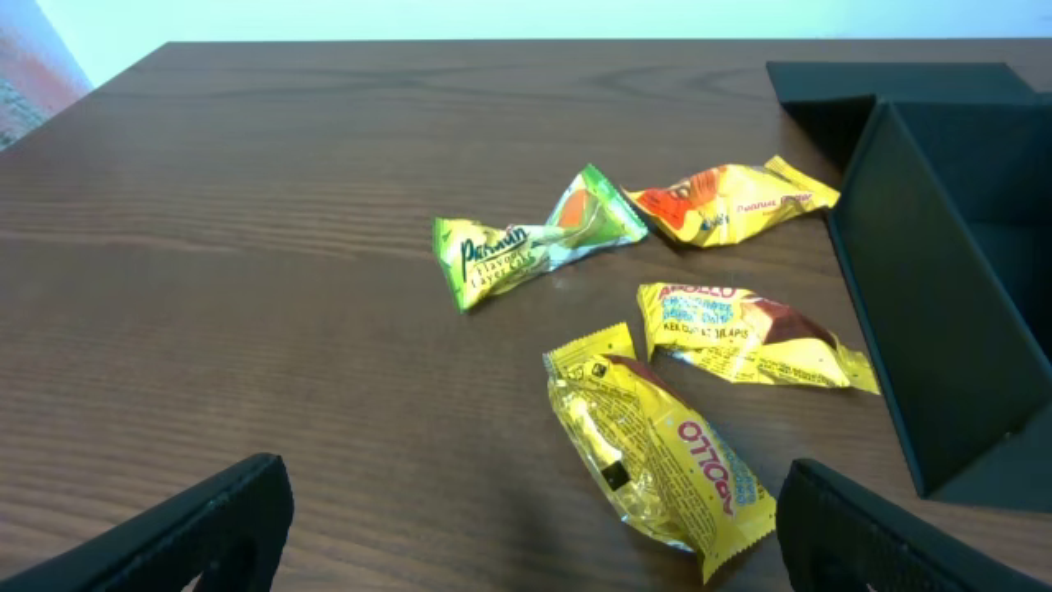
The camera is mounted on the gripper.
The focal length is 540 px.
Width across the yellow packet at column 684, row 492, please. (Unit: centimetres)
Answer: 4.8 cm, roughly.
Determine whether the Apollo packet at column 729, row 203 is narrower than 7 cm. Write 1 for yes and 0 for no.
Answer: 1
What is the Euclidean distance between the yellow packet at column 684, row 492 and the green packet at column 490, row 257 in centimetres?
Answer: Looks like 15.5 cm.
